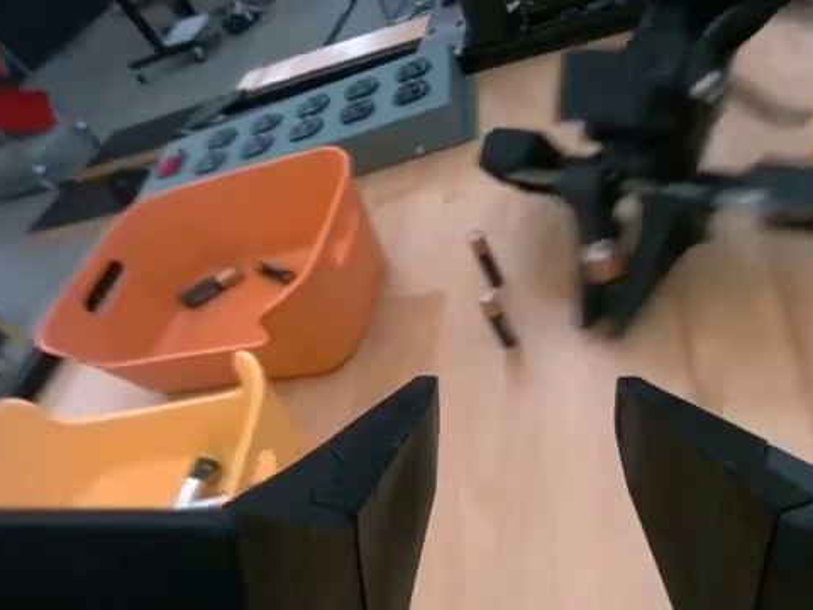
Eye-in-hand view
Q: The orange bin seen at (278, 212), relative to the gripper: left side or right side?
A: My answer: left.
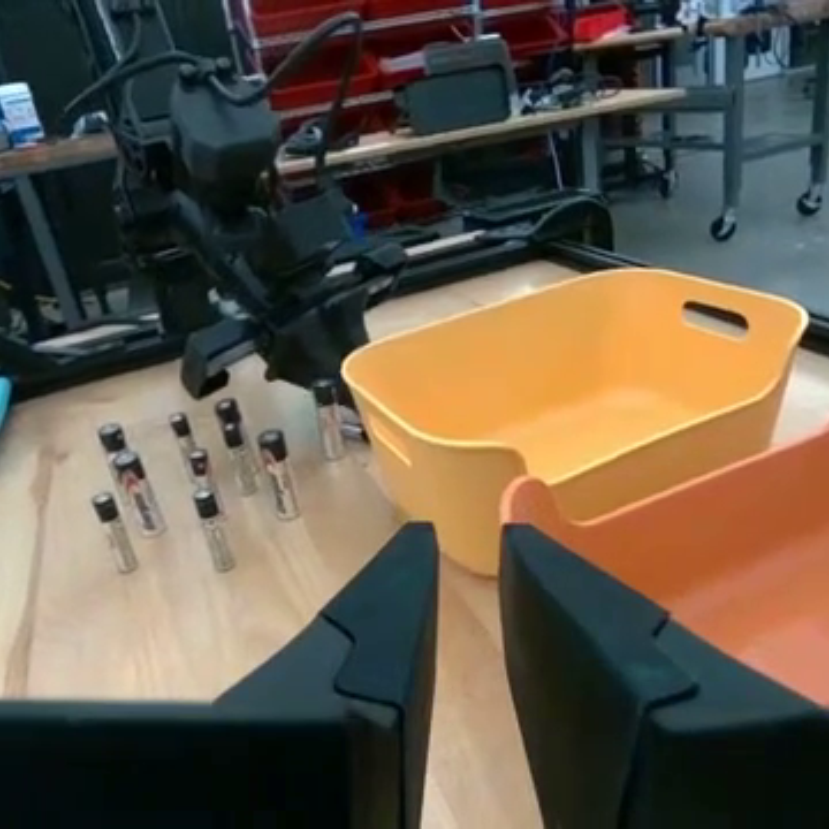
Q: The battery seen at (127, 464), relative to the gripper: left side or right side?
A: My answer: left.
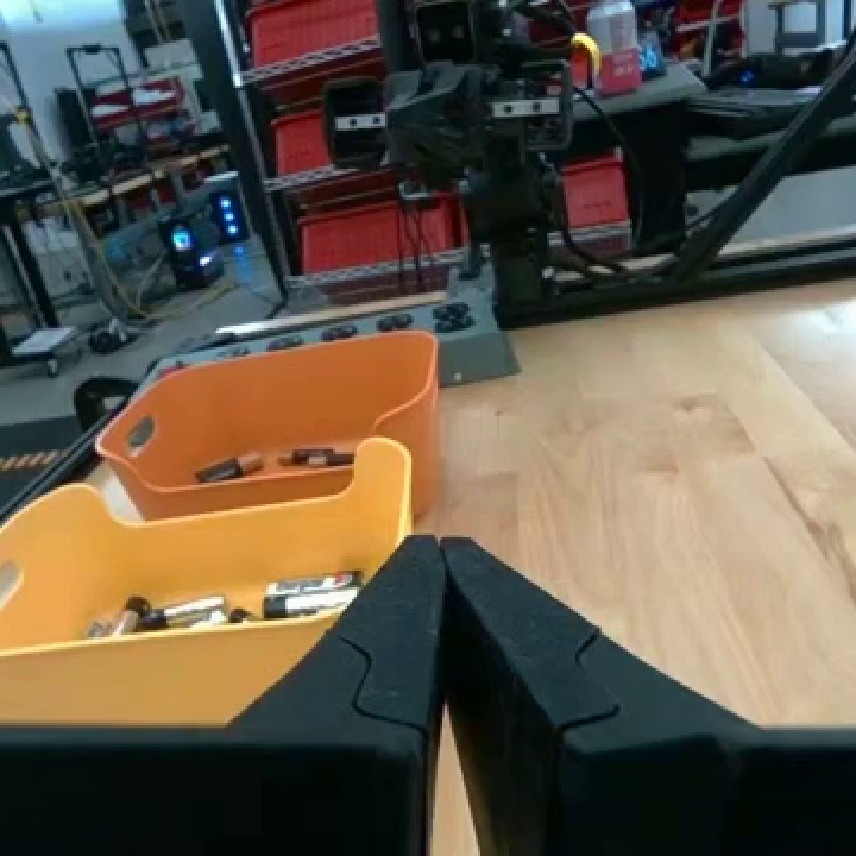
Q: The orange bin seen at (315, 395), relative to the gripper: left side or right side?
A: My answer: left.
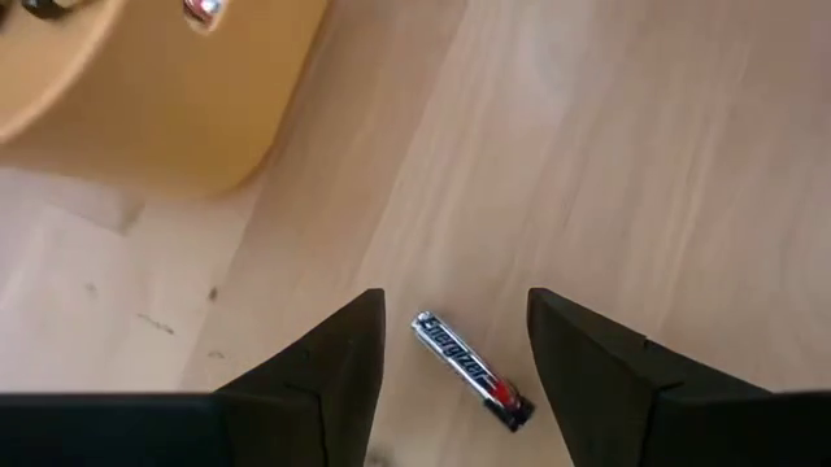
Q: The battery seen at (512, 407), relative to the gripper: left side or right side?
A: My answer: right.
